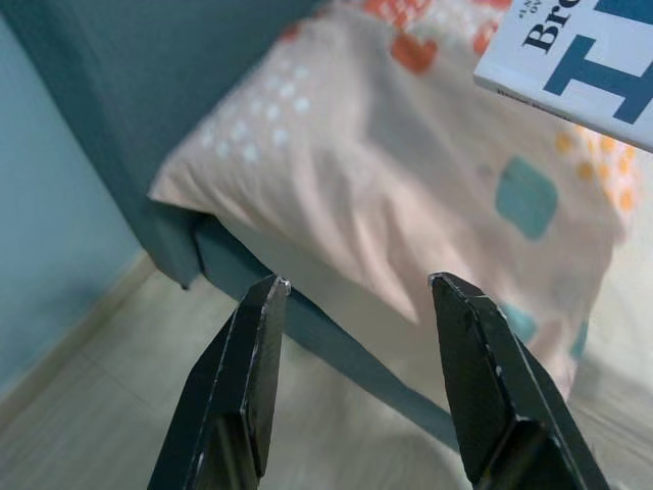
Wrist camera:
closest to lens, pixel x=42, y=84 or pixel x=347, y=168 - Pixel x=347, y=168.
pixel x=159, y=107 distance from viewpoint - 43.1 cm.
pixel x=303, y=455 depth estimate - 66.5 cm.
estimated depth of pixel x=446, y=79 - 32.2 cm.
estimated 3D distance, pixel x=351, y=141 to pixel x=347, y=168 - 2.1 cm.
pixel x=321, y=213 observed depth - 32.6 cm.
depth reading for pixel x=351, y=141 - 31.3 cm.
